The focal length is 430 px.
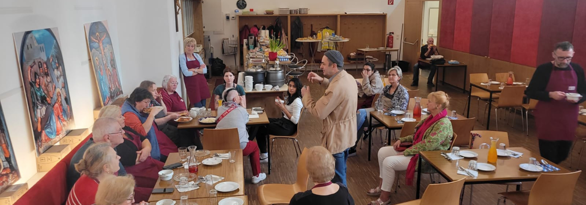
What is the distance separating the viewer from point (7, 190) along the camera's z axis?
9.83ft

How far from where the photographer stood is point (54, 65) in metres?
3.95

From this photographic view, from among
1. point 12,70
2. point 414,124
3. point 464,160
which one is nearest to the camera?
point 12,70

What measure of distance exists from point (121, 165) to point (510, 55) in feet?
27.7

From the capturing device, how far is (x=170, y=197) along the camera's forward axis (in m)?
3.21

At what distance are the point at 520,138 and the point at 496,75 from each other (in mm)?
2043

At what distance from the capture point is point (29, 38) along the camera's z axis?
3.53 meters

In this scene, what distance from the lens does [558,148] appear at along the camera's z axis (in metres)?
4.49

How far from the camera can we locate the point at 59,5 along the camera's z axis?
421 cm

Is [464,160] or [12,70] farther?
[464,160]

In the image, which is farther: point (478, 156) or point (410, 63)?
point (410, 63)

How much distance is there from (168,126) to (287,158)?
5.60 ft

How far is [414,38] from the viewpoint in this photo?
14.2m

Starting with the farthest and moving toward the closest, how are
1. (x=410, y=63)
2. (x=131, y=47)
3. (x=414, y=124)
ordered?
1. (x=410, y=63)
2. (x=131, y=47)
3. (x=414, y=124)

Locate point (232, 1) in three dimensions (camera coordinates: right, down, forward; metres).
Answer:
(-2.00, -3.31, 14.19)

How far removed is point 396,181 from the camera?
505cm

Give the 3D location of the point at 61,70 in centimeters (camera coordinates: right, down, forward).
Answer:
(-221, -30, 411)

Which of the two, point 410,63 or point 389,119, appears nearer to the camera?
point 389,119

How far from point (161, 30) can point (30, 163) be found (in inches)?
156

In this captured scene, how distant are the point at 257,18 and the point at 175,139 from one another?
953 cm

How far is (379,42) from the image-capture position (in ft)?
50.3

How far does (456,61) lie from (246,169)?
25.1 ft

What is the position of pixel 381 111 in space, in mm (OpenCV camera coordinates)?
(1208, 125, 5867)
